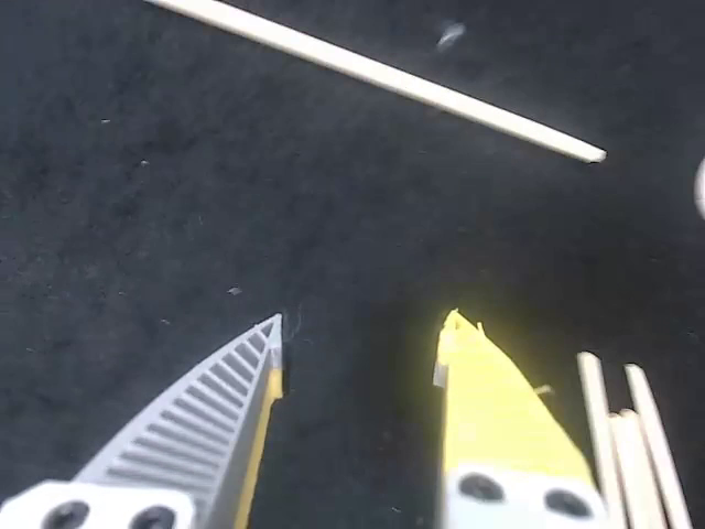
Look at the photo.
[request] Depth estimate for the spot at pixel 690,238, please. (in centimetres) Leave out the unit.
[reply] 18
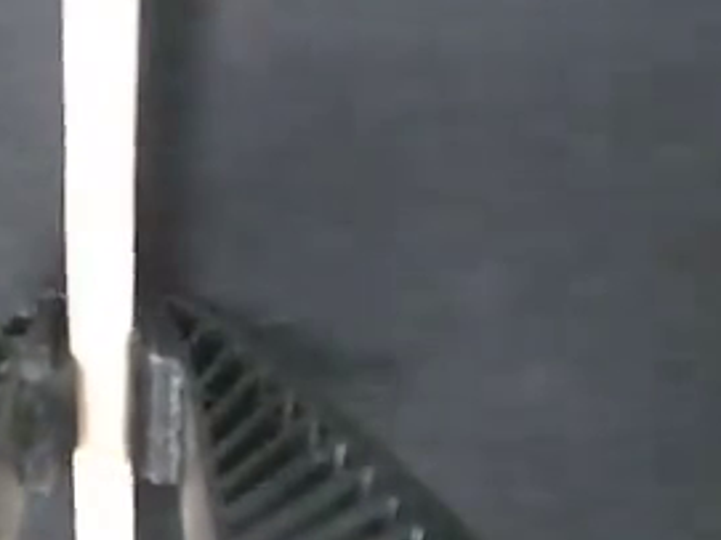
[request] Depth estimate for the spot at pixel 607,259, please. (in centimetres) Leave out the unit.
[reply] 12
